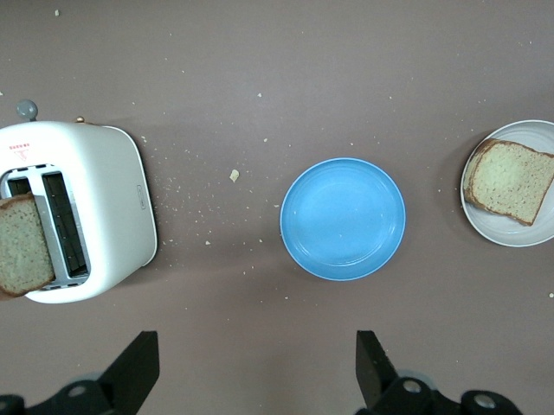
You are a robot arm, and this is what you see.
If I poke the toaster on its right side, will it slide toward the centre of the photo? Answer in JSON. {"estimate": "no"}
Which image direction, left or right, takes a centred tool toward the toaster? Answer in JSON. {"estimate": "left"}
